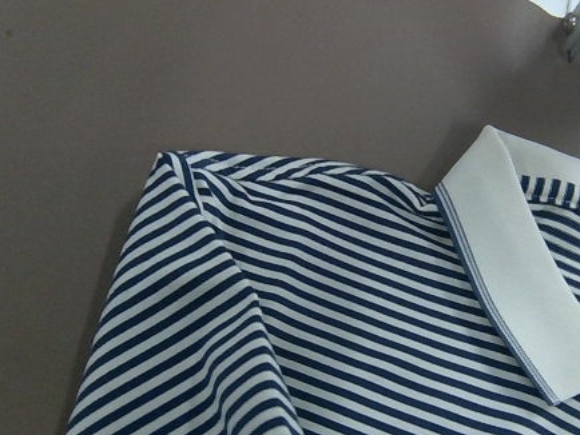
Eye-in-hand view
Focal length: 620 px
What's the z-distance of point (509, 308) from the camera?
0.245 meters

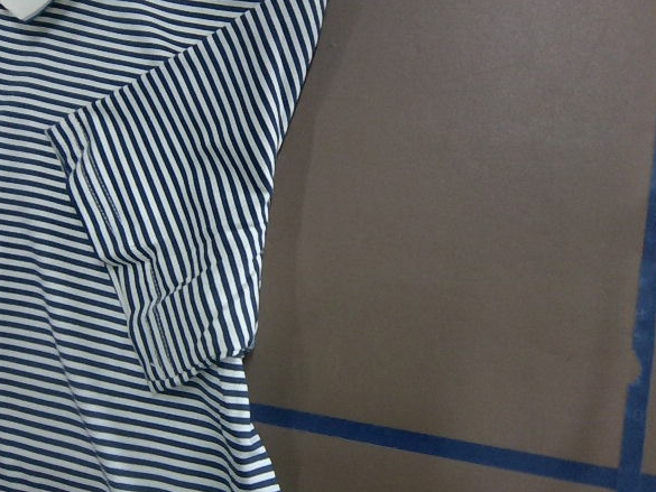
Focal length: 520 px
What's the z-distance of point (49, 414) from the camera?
0.282 meters

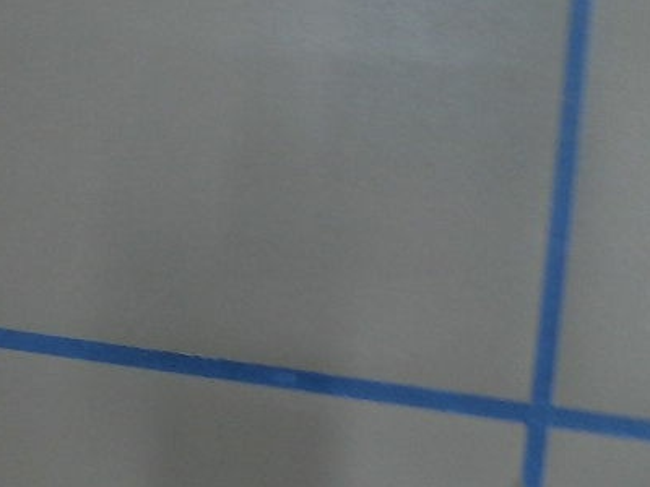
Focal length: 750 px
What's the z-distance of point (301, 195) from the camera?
0.364 meters

